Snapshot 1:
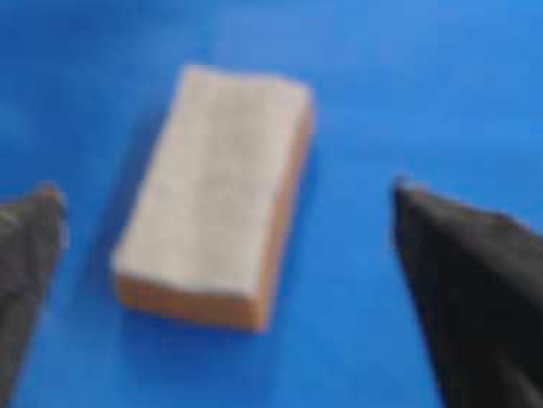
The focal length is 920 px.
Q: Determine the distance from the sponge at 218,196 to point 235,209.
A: 9 mm.
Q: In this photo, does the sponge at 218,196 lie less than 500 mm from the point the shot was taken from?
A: Yes.
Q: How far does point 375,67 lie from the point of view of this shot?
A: 423 mm.
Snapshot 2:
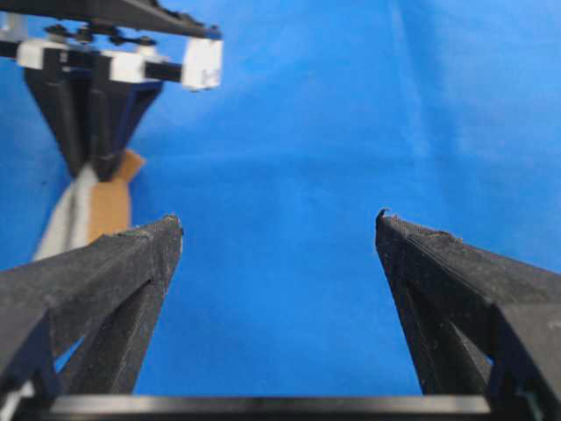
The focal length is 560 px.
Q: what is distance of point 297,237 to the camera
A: 358 mm.
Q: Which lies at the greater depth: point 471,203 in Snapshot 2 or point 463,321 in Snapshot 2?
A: Point 471,203 in Snapshot 2.
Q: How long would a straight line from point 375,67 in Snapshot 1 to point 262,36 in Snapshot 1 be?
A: 57 mm.
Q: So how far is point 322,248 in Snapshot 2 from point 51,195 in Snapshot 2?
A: 196 mm.
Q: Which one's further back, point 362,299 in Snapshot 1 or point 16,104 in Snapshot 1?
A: Point 16,104 in Snapshot 1.
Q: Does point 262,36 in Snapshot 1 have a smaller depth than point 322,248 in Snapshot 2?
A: No.
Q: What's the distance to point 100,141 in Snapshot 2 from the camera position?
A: 300 mm.
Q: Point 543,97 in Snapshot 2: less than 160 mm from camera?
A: No.
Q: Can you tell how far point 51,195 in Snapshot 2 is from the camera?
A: 395 mm.
